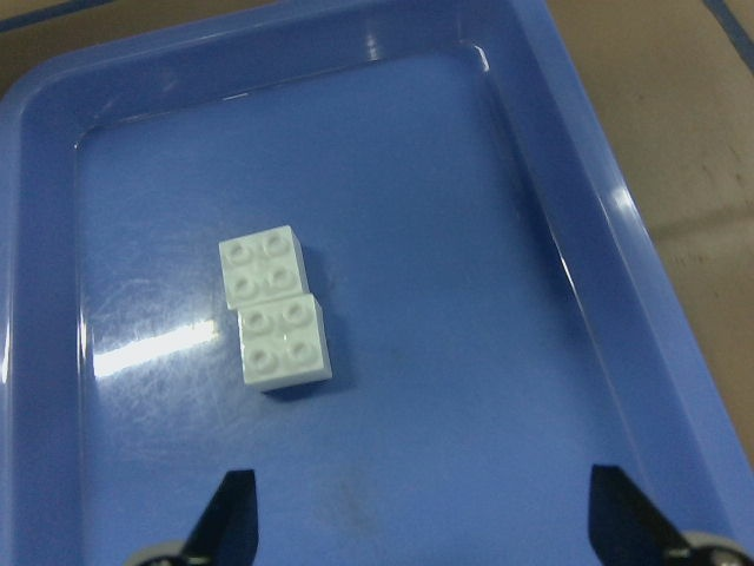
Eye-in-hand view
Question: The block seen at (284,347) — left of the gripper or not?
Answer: yes

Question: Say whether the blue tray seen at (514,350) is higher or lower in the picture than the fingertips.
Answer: higher

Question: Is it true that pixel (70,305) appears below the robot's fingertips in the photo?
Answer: no

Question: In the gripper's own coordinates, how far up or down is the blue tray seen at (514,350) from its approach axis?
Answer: up: 2.4 centimetres

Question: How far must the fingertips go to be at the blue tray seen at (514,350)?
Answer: approx. 8.6 centimetres

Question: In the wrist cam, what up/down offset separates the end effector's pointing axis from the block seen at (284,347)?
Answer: up: 2.8 centimetres

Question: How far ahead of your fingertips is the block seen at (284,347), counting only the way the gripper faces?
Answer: approx. 6.0 centimetres

